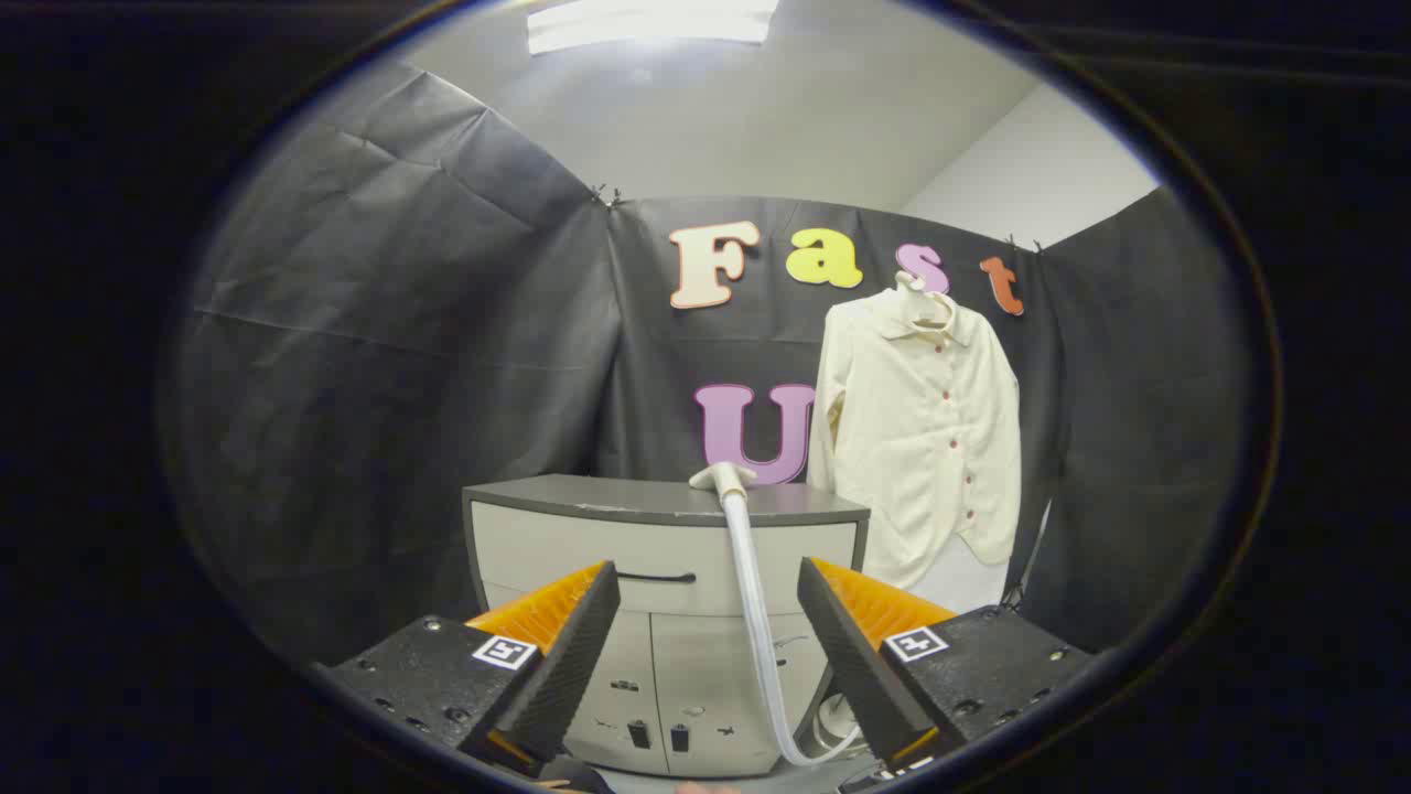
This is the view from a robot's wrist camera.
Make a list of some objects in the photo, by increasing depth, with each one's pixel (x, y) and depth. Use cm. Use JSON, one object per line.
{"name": "gray white cabinet", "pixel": [670, 562], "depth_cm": 39.4}
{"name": "white button-up shirt", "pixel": [915, 421], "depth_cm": 56.0}
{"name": "purple letter U", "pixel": [723, 405], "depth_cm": 94.6}
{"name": "yellow letter a", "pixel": [822, 255], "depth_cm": 97.3}
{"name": "purple letter s", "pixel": [923, 263], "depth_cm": 97.6}

